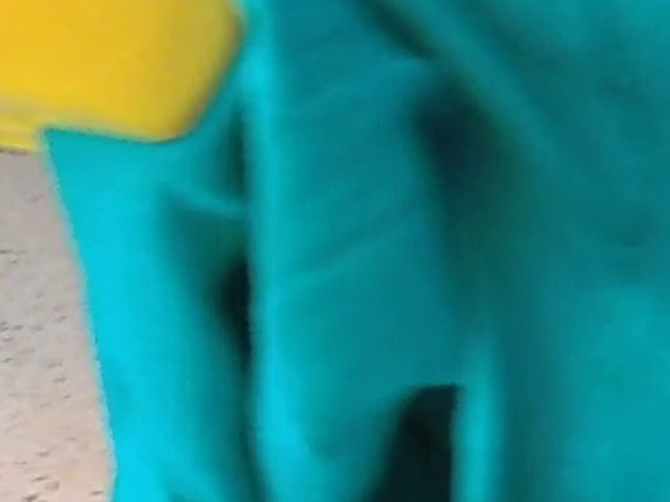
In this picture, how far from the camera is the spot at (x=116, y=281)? 9.3 centimetres
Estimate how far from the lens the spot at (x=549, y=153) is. 9.6 centimetres
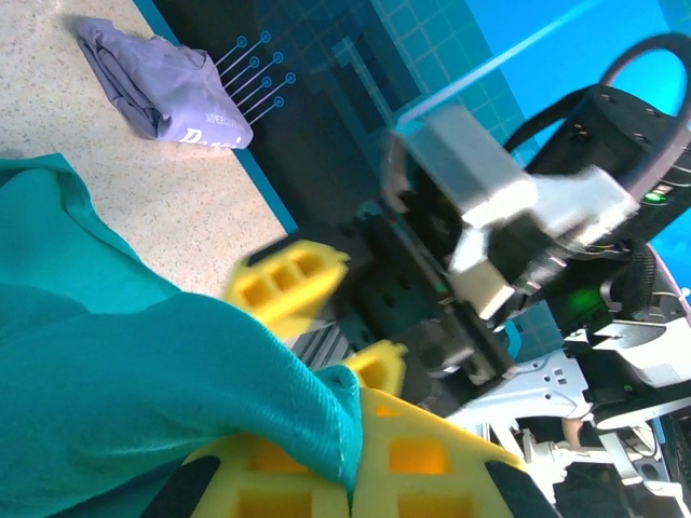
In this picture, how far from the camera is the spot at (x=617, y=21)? 53.6 centimetres
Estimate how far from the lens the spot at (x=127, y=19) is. 60.1 centimetres
